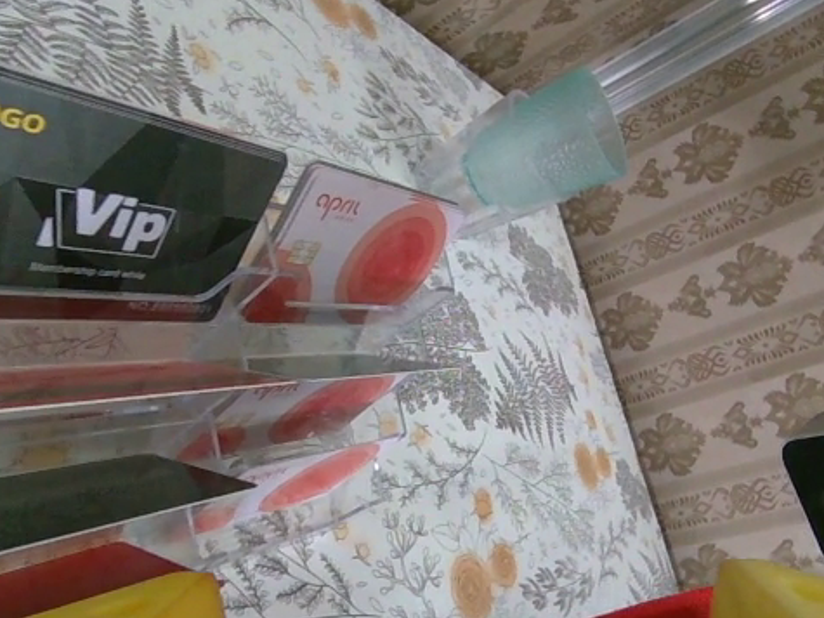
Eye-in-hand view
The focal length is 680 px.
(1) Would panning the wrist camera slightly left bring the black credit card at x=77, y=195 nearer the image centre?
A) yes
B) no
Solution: A) yes
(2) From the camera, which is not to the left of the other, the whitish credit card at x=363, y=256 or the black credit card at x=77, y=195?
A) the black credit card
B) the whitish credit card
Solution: B) the whitish credit card
